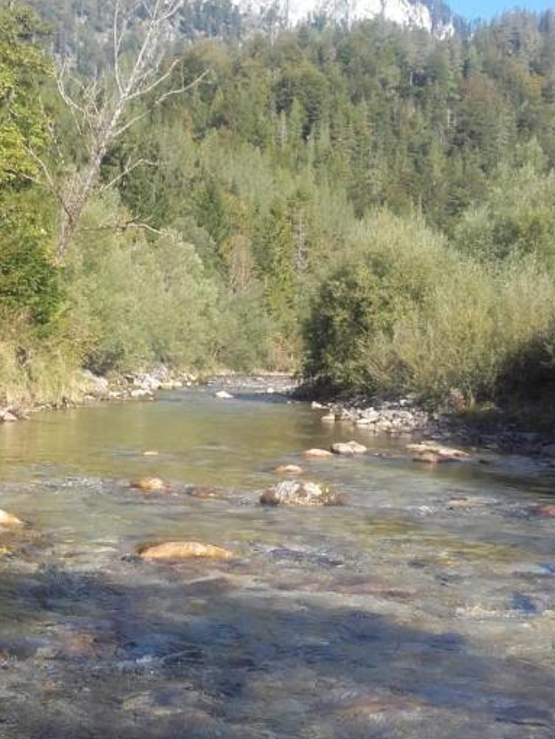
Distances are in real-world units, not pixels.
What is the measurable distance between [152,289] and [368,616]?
44599 mm

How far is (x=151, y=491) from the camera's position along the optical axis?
13.0 m

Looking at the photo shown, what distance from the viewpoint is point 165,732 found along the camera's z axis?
4.91m

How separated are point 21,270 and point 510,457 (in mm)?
13583

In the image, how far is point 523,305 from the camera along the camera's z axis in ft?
93.6

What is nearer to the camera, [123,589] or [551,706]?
[551,706]

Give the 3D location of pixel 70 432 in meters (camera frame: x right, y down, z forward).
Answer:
(-4.50, 1.37, 21.60)

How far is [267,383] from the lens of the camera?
183 feet

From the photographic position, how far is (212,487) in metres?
13.6

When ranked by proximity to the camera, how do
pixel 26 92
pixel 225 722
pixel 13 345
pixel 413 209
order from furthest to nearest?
pixel 413 209 → pixel 26 92 → pixel 13 345 → pixel 225 722

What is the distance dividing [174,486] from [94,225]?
2882 centimetres

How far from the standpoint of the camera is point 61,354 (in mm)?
31604

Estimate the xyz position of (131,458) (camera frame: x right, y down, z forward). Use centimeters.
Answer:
(-246, 150, 1676)

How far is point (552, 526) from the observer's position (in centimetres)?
1159

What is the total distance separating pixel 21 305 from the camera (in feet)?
88.4

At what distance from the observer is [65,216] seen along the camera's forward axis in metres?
32.3

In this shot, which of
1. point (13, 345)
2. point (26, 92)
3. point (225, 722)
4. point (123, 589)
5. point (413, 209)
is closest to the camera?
point (225, 722)

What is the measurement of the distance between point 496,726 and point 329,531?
5537 millimetres

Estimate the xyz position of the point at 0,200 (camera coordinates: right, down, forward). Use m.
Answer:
(-7.50, -4.56, 27.27)

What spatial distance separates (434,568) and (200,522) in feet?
9.55

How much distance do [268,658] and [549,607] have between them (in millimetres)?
2571

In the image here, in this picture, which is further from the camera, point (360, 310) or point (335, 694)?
point (360, 310)

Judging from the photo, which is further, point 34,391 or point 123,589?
point 34,391
